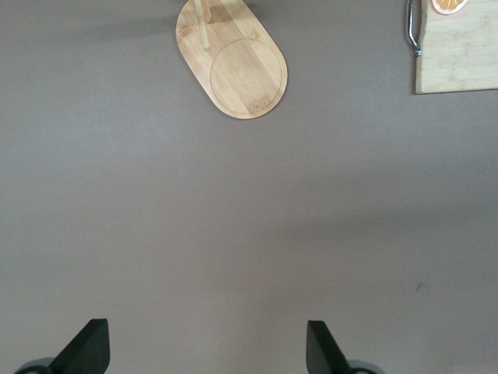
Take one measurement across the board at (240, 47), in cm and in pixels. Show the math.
Physical size ≈ 13.5 cm
Endpoints: (197, 78), (265, 30)
Apparent size = √((265 − 197)² + (78 − 30)²) = 83 px
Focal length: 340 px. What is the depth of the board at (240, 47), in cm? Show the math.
Distance from the camera = focal length × physical size ÷ apparent size = 340 × 13.5 ÷ 83 = 55.3 cm
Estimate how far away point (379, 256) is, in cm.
62.5
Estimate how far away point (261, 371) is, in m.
0.677
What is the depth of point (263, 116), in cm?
58.0
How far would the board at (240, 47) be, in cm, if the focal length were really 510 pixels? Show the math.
Distance from the camera = focal length × physical size ÷ apparent size = 510 × 13.5 ÷ 83 = 83.0 cm
